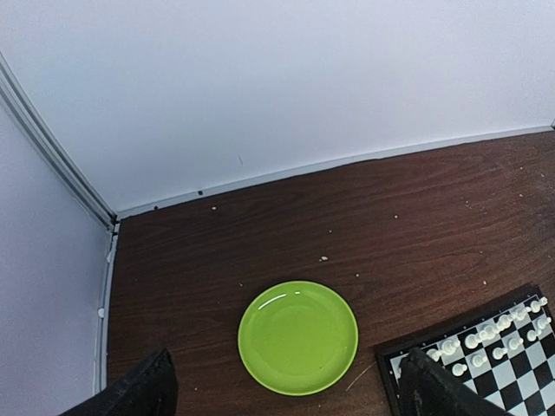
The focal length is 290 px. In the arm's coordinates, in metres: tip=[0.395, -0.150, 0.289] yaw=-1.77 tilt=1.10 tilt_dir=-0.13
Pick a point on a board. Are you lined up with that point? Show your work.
Board: pixel (517, 381)
Going straight down, the gripper lands at: (315, 400)
Offset right in the image: about 0.269 m
Offset up in the image: about -0.022 m (measured in the arm's xy plane; from this camera angle, the point appears above the landing spot)
Image right, in the arm's axes = (cos(yaw), sin(yaw)) = (cos(-1.77), sin(-1.77)) = (-0.198, -0.980)
Image up, in the arm's axes = (-sin(yaw), cos(yaw)) = (0.980, -0.198)
Move = offset right * image right + offset up * image up = 0.269 * (-0.198, -0.980) + (-0.022) * (0.980, -0.198) = (-0.075, -0.259) m
Target = tip + move = (0.395, -0.150) + (-0.075, -0.259) = (0.320, -0.409) m
Distance to move = sqrt((-0.075)^2 + (-0.259)^2) = 0.270 m
Lined up (within 0.02 m)? 0.270 >= 0.02, so no
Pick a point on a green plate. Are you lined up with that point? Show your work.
Green plate: pixel (297, 328)
Going straight down, the gripper lands at: (315, 400)
Offset right in the image: about -0.020 m
Offset up in the image: about 0.094 m
Image right, in the arm's axes = (cos(yaw), sin(yaw)) = (cos(-1.77), sin(-1.77)) = (-0.198, -0.980)
Image up, in the arm's axes = (-sin(yaw), cos(yaw)) = (0.980, -0.198)
Move = offset right * image right + offset up * image up = -0.020 * (-0.198, -0.980) + 0.094 * (0.980, -0.198) = (0.096, 0.001) m
Target = tip + move = (0.395, -0.150) + (0.096, 0.001) = (0.491, -0.149) m
Distance to move = sqrt(0.096^2 + 0.001^2) = 0.096 m
Lined up (within 0.02 m)? 0.096 >= 0.02, so no
